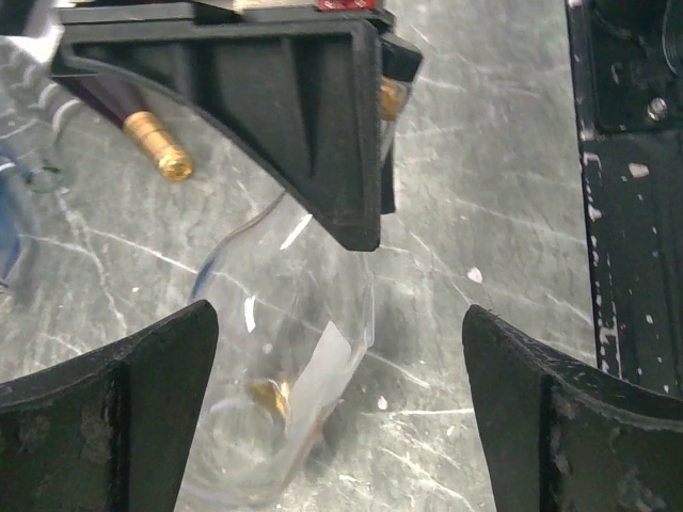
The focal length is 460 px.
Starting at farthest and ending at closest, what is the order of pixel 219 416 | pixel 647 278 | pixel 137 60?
pixel 219 416 → pixel 647 278 → pixel 137 60

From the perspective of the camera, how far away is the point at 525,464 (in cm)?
9.2

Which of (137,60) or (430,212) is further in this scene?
(430,212)

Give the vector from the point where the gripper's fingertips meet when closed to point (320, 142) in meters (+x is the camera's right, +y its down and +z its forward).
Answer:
(-0.006, -0.057, 0.008)

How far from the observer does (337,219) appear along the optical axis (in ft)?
0.555

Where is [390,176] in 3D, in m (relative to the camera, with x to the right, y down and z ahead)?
(0.022, -0.036, 0.208)

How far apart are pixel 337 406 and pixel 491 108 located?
246 mm

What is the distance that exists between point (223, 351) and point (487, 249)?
20.1 centimetres

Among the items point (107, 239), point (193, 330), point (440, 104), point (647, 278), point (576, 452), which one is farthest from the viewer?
point (107, 239)

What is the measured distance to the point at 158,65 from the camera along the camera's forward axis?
15.2cm

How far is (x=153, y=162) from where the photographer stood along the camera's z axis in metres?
0.384

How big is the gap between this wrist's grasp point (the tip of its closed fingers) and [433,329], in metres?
0.174

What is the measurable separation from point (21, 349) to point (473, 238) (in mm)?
387

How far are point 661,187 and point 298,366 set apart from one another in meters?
0.270

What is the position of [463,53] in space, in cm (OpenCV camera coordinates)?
(9.8, -16.2, 36.6)

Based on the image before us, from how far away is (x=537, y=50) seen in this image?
349 mm

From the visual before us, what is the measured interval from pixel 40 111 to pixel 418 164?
0.387m

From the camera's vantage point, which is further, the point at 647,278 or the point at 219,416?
the point at 219,416

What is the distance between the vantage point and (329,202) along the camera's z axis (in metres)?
0.167

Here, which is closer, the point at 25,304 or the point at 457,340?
the point at 457,340

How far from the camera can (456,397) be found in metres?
0.292

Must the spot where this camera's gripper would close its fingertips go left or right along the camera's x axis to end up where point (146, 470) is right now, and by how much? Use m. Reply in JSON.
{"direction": "left", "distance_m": 0.042}

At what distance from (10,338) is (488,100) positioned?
44.8 centimetres

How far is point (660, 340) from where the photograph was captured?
0.878ft

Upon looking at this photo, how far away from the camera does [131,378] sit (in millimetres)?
94

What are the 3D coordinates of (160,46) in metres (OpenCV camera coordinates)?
(-0.057, -0.066, 0.147)

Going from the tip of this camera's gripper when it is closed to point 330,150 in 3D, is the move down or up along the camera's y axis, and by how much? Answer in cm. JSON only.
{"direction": "up", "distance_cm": 5.4}
